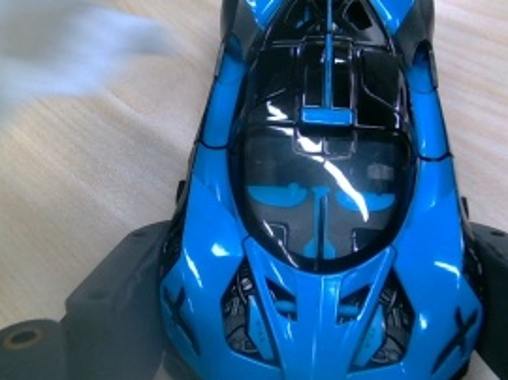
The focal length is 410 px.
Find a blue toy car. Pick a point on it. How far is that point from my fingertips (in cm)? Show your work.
Where the fingertips would meet: at (308, 249), depth ≈ 11.2 cm
Blue toy car: at (322, 305), depth ≈ 7.1 cm
Ahead = object depth - fingertip depth = 7.1 - 11.2 = -4.1 cm
Right of the fingertips ≈ -0.1 cm
Down from the fingertips ≈ 0.8 cm
Total distance = √(ahead² + right² + down²) = √((-4.1)² + (-0.1)² + 0.8²) = 4.2 cm
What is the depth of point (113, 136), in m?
0.134
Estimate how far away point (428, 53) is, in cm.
9.8
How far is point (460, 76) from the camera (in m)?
0.146
